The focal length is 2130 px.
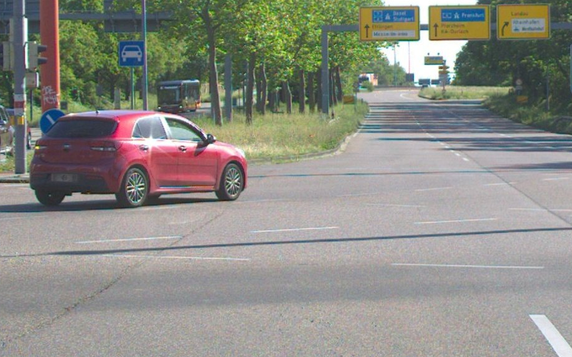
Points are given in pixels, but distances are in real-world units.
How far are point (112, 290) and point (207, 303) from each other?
1488 mm

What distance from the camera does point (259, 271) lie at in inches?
770

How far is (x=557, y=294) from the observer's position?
1747cm

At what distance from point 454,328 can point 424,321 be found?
1.48 feet

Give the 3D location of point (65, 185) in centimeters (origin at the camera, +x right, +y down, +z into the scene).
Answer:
(-323, 10, 3125)

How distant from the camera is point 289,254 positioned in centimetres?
2145

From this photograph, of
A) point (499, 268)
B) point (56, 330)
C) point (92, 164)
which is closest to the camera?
point (56, 330)

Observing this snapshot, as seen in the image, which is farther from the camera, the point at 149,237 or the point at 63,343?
the point at 149,237

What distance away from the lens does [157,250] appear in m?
22.2

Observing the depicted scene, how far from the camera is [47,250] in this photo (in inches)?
880

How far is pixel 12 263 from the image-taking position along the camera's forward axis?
804 inches

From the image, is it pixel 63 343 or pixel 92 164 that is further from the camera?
pixel 92 164

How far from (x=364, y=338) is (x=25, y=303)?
349 centimetres

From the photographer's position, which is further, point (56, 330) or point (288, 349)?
point (56, 330)

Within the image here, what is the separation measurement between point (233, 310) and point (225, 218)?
40.6 feet

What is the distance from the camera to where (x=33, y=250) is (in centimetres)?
2235

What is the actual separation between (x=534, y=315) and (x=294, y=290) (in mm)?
2676

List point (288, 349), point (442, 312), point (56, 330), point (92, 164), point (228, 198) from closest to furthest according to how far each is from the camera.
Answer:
point (288, 349) → point (56, 330) → point (442, 312) → point (92, 164) → point (228, 198)

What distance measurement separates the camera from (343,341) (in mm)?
13962

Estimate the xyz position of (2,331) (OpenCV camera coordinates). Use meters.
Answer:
(-1.92, 1.03, 14.53)

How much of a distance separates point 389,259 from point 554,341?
717cm

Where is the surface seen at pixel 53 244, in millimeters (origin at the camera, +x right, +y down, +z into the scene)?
(-2510, 705, 23212)

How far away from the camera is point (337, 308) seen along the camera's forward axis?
16262 millimetres
